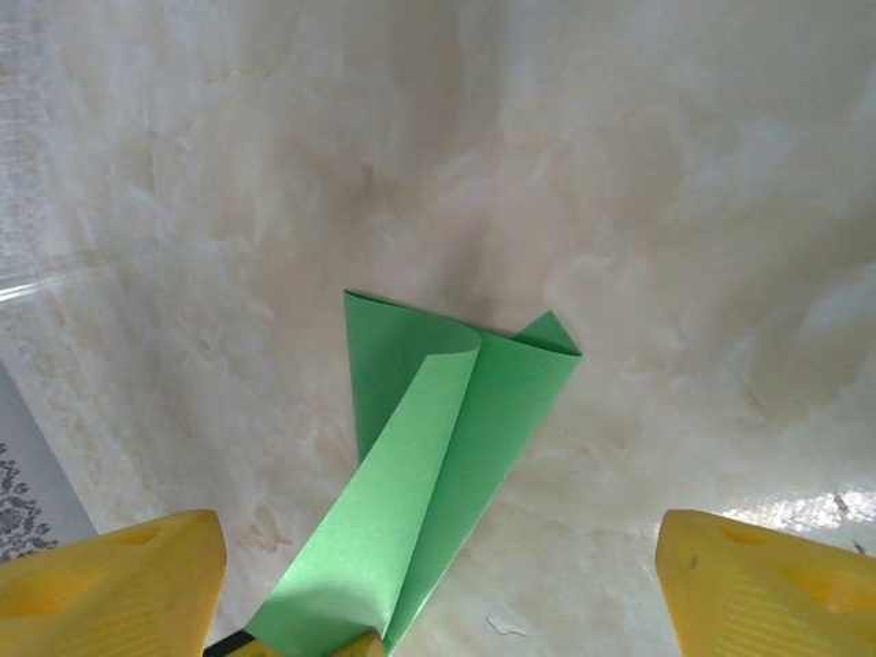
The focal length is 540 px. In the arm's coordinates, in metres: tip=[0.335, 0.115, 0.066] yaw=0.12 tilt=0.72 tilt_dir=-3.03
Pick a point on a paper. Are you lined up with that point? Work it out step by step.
Paper: at (452, 426)
Spot straight below the gripper: (591, 404)
Error right in the picture ≈ -0.039 m
Error up in the picture ≈ -0.021 m
Picture right, in the arm's axes = (cos(yaw), sin(yaw)) = (cos(0.12), sin(0.12)) = (0.993, 0.120)
Picture up, in the arm's axes = (-sin(yaw), cos(yaw)) = (-0.120, 0.993)
Move = error right × picture right + error up × picture up = -0.039 × (0.993, 0.120) + (-0.021) × (-0.120, 0.993) = (-0.036, -0.026) m
Target = tip + move = (0.335, 0.115) + (-0.036, -0.026) = (0.299, 0.089) m
Distance to move = √((-0.036)² + (-0.026)²) = 0.044 m
Lined up (within 0.02 m)? 0.044 ≥ 0.02, so no
